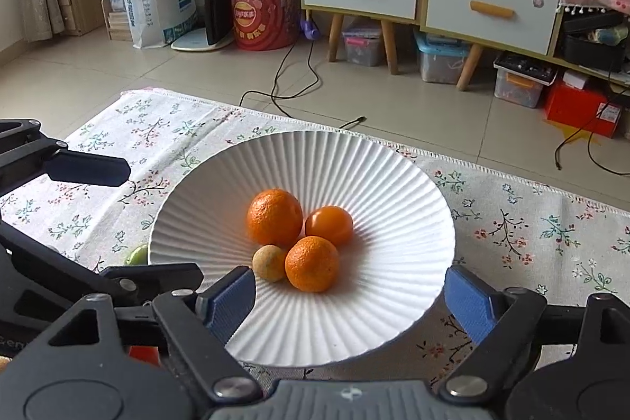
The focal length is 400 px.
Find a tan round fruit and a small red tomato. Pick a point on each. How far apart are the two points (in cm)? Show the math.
Tan round fruit: pixel (268, 261), depth: about 25.3 cm
Small red tomato: pixel (330, 223), depth: about 27.6 cm
Difference across the image: about 4.6 cm
Depth difference = 27.6 - 25.3 = 2.3 cm
Straight-line distance = sqrt(difference across the image^2 + depth difference^2) = sqrt(4.6^2 + 2.3^2) = 5.1 cm
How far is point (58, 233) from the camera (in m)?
0.297
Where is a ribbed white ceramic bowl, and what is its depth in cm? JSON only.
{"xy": [398, 256], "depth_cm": 26.2}
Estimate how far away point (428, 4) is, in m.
1.003
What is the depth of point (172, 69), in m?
1.288
